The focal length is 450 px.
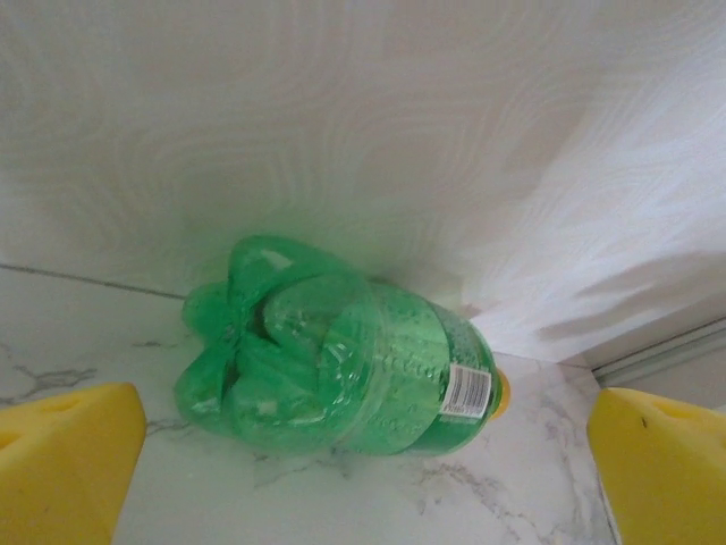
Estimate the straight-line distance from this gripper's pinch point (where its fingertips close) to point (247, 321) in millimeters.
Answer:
38

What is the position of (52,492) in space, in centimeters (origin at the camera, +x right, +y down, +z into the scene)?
(-4.9, 3.5, 7.0)

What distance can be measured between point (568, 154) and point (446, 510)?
0.540 ft

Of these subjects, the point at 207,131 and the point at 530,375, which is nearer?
the point at 207,131

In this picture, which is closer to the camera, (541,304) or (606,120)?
(606,120)

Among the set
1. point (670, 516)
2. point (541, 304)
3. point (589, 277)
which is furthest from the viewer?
point (541, 304)

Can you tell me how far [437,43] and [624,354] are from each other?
57.0cm

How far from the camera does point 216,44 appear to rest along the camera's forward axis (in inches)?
3.18

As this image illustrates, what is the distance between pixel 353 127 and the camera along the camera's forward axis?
10.8cm

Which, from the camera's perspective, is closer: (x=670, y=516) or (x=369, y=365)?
(x=670, y=516)

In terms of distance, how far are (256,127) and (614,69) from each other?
9.3 centimetres

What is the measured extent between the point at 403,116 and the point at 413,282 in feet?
0.33

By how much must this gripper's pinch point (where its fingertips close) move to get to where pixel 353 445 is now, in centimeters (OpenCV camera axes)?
(-0.4, 2.5, 4.4)

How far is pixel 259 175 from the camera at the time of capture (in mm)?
114

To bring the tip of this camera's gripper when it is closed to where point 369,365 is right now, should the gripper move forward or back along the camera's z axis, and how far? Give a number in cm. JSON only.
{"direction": "forward", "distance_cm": 2.9}

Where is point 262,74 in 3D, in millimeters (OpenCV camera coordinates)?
(-20, -39, 89)

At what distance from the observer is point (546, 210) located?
17.5cm

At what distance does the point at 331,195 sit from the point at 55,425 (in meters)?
0.09

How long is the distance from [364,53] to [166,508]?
0.12 m

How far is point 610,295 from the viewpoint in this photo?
12.59 inches

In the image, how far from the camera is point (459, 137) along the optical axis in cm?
12.3

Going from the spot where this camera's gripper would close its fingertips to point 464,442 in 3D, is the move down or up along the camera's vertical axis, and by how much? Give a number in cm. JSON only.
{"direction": "down", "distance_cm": 3.4}

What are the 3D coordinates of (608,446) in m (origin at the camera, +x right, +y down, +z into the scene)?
(0.050, 0.036, 0.089)

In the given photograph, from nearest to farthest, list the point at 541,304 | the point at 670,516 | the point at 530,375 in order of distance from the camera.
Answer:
the point at 670,516 < the point at 541,304 < the point at 530,375

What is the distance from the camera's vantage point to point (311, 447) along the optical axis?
12.6 centimetres

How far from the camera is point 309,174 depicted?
0.389 feet

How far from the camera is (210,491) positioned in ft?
0.41
